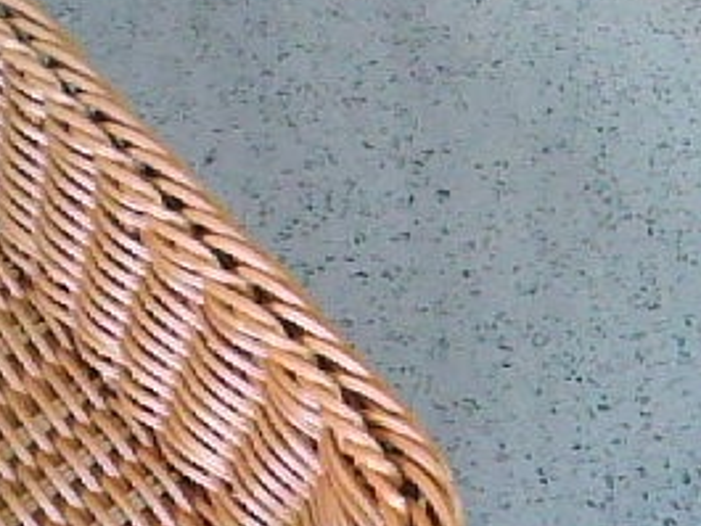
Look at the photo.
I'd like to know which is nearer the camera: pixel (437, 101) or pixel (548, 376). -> pixel (548, 376)
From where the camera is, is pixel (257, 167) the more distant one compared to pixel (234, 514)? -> yes
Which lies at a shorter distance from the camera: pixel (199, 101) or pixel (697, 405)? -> pixel (697, 405)
